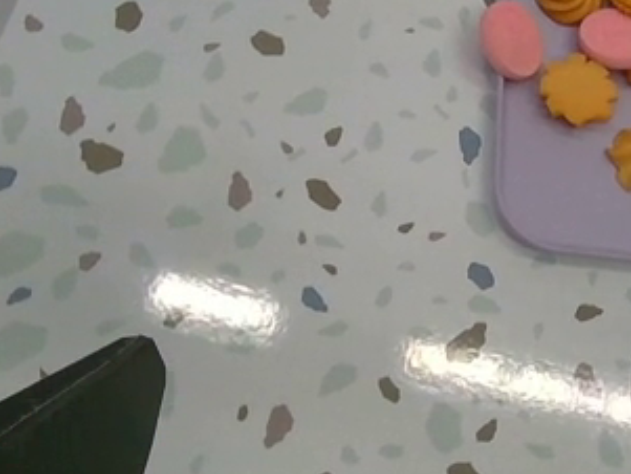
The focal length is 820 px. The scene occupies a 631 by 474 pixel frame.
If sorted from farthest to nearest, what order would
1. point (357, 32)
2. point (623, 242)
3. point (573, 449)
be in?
1. point (357, 32)
2. point (623, 242)
3. point (573, 449)

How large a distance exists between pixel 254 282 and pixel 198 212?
0.05 metres

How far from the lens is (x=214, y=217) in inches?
16.71

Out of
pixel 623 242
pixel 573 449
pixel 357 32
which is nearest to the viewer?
pixel 573 449

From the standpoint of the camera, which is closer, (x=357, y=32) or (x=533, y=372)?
(x=533, y=372)

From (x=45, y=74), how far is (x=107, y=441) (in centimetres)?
35.2

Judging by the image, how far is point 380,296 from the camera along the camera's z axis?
0.41m

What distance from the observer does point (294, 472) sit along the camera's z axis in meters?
0.39

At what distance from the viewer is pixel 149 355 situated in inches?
5.88

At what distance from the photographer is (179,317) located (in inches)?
16.13

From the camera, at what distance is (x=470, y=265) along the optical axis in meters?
0.42

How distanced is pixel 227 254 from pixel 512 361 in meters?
0.15

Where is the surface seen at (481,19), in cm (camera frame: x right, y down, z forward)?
(9.0, -11.7, 43.2)

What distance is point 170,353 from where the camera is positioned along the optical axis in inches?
15.94

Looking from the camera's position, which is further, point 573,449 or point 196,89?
point 196,89

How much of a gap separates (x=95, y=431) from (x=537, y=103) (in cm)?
36.9

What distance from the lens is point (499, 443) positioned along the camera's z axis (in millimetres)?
394

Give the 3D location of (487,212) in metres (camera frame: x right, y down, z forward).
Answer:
(0.092, -0.013, 0.428)

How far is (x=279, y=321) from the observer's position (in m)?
0.41

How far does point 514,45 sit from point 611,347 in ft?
0.56

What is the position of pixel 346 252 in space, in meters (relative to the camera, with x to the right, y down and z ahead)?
(0.017, 0.008, 0.420)

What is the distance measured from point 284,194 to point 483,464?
0.17 metres

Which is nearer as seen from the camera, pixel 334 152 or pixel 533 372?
pixel 533 372
